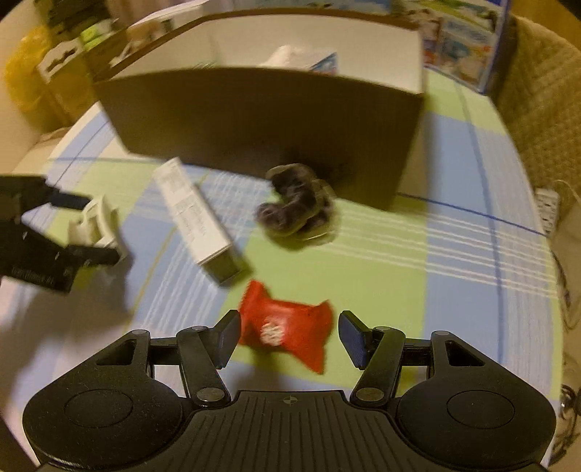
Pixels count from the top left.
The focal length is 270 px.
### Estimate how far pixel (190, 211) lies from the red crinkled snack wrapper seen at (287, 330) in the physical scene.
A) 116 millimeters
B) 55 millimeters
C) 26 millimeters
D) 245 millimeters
A) 116 millimeters

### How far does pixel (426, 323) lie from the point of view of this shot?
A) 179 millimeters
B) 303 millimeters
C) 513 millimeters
A) 179 millimeters

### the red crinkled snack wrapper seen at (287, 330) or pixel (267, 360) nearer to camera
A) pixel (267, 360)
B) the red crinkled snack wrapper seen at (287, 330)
B) the red crinkled snack wrapper seen at (287, 330)

